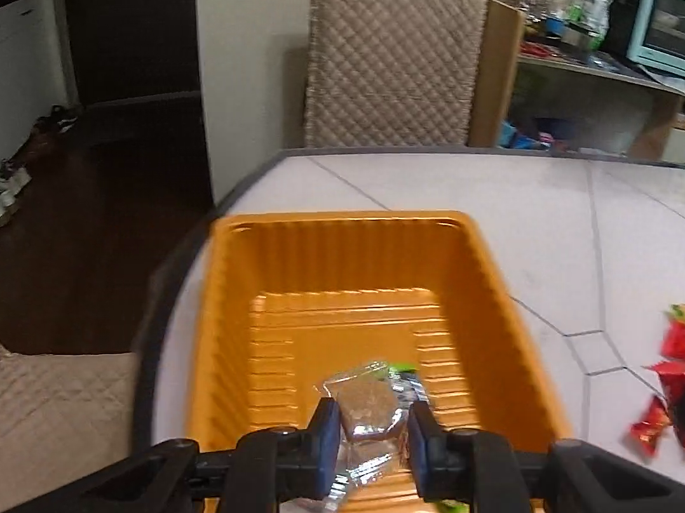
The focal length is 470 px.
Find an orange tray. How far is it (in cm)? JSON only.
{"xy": [305, 298], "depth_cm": 40.4}
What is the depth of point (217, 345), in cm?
28.3
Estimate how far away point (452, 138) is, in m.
1.237
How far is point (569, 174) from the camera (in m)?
0.640
